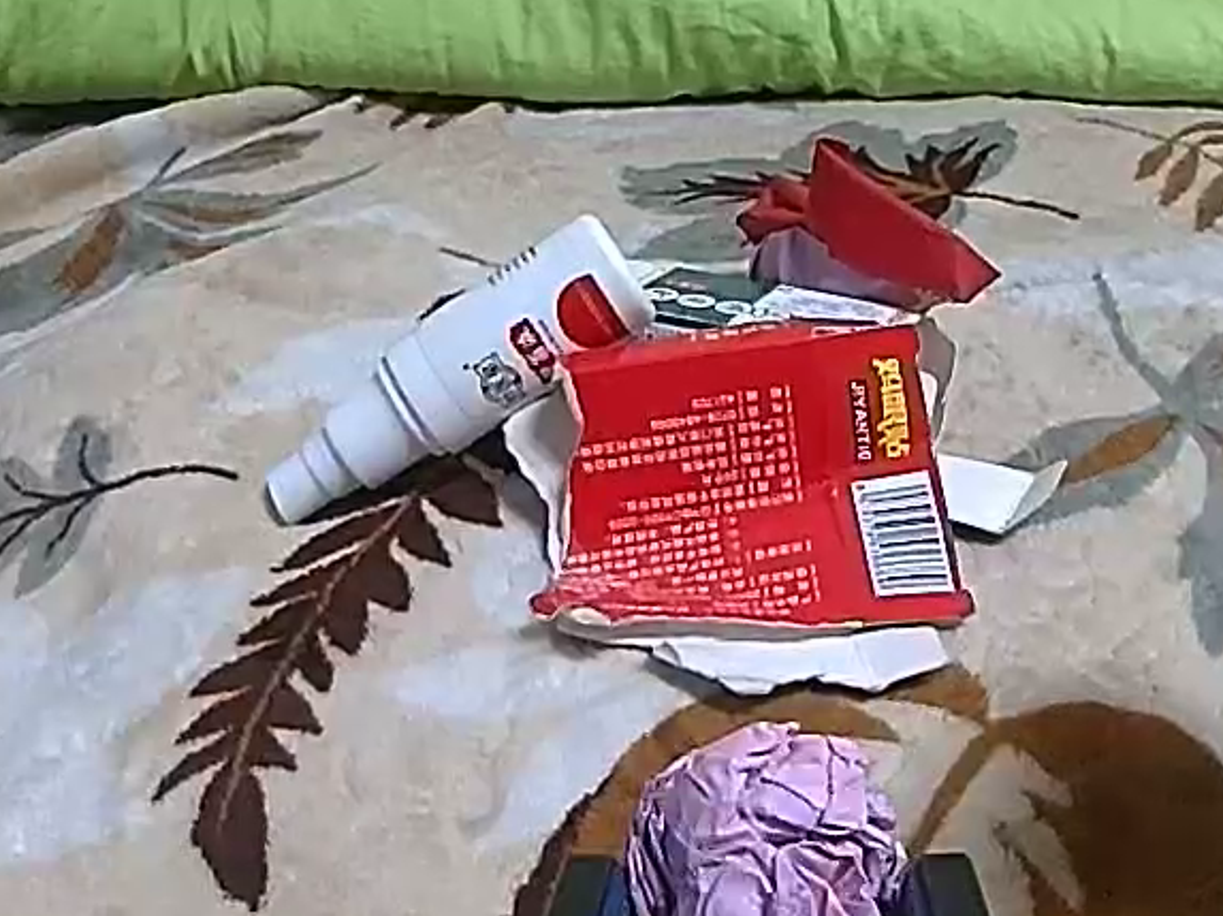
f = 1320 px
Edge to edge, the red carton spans 80 mm.
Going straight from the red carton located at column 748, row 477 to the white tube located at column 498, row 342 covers 63 mm.
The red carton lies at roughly 282 mm from the camera.
